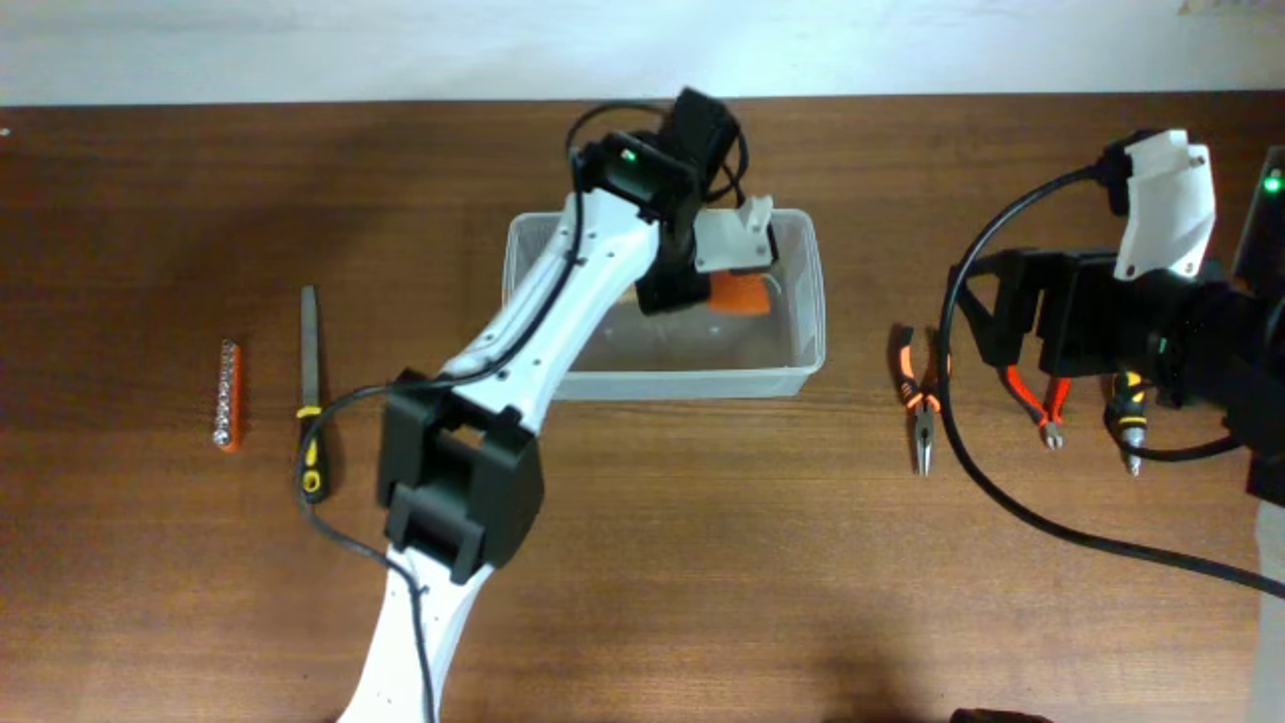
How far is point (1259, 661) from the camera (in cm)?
39.3
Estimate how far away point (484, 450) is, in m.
0.522
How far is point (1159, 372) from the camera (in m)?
0.469
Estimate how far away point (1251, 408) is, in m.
0.377
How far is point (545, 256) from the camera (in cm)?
58.8
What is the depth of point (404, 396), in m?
0.530
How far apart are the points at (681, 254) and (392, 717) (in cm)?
41.0
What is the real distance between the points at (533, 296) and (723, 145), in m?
0.237
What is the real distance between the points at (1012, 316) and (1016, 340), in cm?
2.2
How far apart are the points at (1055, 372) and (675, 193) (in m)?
0.263
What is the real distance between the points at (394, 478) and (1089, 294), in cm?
41.7
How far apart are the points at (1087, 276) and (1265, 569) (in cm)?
16.7
